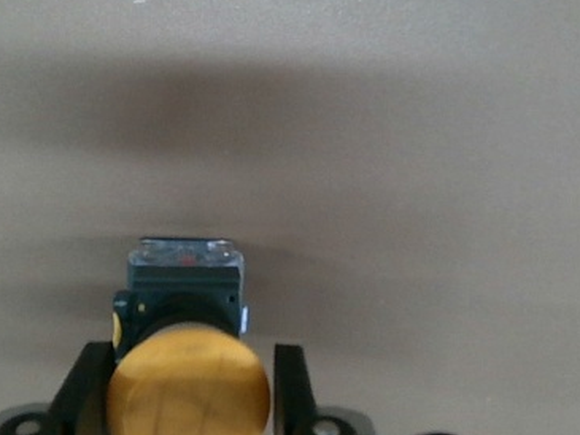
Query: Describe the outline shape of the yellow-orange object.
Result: roughly circular
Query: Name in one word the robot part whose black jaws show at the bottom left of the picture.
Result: gripper
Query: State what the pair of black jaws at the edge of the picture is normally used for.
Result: gripping and holding objects
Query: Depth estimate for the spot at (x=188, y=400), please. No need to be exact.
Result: Approx. 5 inches
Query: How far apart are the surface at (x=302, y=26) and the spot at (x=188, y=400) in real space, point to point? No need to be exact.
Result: Approx. 5 inches
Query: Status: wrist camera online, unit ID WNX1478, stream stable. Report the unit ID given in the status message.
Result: WNX1478
